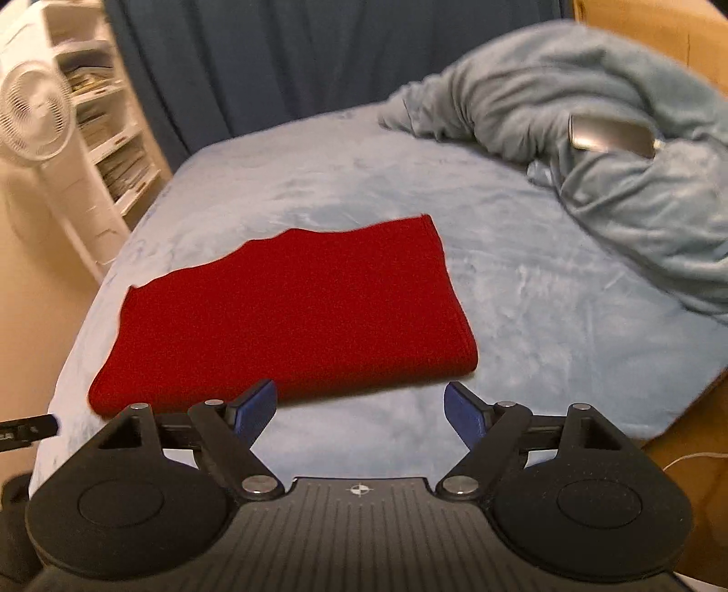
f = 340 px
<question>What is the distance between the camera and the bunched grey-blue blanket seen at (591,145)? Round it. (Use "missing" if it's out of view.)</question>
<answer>Somewhere near 43 centimeters.</answer>
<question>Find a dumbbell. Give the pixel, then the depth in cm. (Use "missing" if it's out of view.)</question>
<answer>missing</answer>
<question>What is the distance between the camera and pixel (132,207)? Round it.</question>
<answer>110 centimeters or so.</answer>
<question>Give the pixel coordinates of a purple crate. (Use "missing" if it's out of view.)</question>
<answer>missing</answer>
